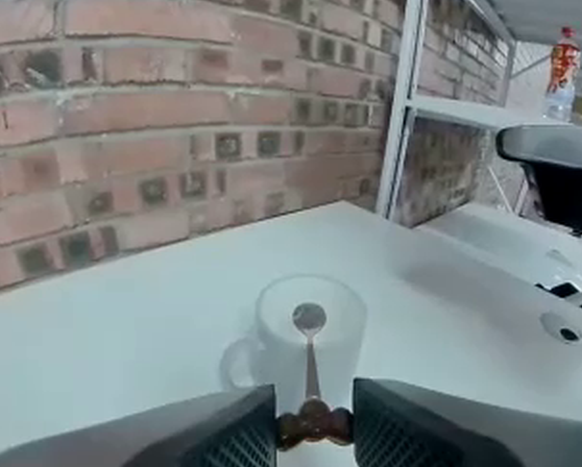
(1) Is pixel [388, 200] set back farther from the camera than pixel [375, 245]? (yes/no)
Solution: yes
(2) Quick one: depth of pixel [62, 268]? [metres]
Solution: 0.367
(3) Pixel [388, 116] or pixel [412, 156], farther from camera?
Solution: pixel [412, 156]
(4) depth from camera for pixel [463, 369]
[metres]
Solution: 0.262
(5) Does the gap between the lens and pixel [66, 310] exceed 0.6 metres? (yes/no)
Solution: no
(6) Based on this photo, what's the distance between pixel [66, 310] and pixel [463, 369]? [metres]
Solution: 0.469
